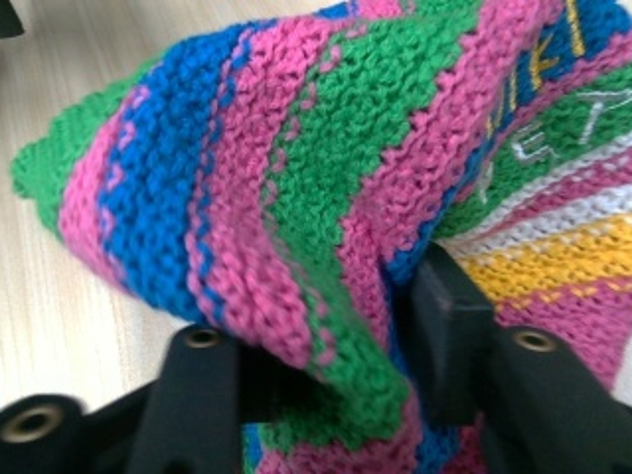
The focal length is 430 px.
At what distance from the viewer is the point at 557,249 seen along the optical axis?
3.53 inches

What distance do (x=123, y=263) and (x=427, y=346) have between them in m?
0.05

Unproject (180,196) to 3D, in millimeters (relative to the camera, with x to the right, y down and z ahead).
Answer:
(-22, -6, 68)

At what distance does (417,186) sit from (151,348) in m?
0.11

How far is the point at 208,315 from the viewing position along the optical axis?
68mm

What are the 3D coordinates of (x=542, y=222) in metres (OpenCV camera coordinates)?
(0.047, -0.003, 0.091)

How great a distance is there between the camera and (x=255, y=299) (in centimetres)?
6.6

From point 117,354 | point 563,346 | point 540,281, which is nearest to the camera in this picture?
point 563,346

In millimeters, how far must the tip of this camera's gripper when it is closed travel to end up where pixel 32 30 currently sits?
242

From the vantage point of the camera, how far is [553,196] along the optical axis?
89 mm

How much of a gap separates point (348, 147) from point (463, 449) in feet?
0.19

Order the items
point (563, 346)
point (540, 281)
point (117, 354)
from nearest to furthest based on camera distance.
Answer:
point (563, 346)
point (540, 281)
point (117, 354)

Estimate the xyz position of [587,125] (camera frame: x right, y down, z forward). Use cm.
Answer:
(5.1, -2.1, 8.3)

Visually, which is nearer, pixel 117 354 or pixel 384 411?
pixel 384 411

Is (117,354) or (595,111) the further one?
(117,354)

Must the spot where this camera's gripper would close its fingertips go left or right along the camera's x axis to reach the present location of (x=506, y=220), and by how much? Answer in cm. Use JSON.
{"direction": "right", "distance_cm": 3.5}

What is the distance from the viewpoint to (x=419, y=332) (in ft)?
0.26

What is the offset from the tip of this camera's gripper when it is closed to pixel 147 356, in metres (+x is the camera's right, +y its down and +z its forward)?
(-0.060, 0.033, 0.027)

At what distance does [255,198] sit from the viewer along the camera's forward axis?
73 mm

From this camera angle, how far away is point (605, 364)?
0.284 feet

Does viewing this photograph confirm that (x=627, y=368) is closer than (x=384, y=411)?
No

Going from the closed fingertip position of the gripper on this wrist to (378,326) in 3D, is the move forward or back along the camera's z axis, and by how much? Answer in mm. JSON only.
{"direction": "back", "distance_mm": 35}

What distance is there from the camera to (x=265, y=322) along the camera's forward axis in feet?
0.22

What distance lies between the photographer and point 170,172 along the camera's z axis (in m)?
0.07

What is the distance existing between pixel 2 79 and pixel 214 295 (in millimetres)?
245

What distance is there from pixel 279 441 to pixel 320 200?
0.146ft

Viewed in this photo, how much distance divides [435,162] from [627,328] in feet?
0.17
